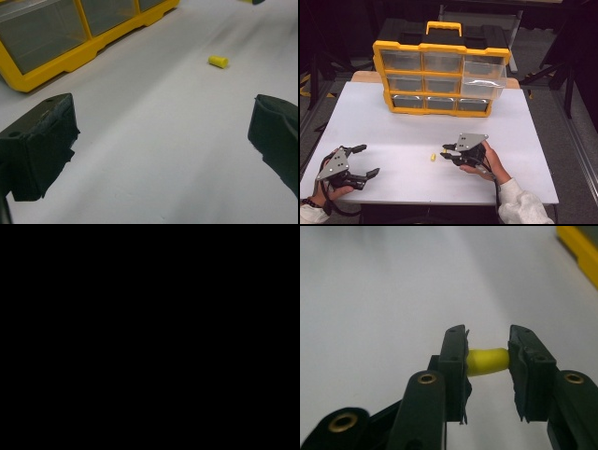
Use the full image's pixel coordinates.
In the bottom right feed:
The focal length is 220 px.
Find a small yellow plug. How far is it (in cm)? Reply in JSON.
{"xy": [487, 361], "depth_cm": 10.0}
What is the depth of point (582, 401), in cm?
6.1
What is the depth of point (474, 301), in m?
0.221
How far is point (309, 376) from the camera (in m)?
0.152
